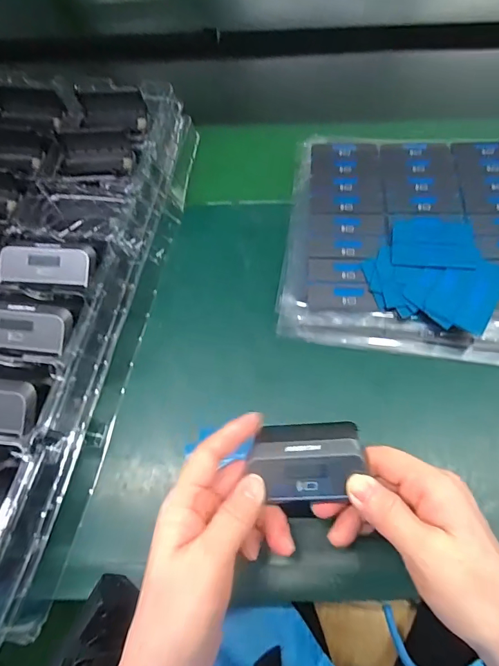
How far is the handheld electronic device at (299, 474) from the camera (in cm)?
24.8
